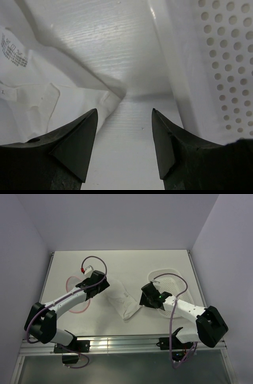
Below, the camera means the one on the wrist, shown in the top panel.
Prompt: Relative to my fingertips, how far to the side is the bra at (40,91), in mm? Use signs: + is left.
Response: 107

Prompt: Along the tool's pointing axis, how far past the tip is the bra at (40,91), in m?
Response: 0.044

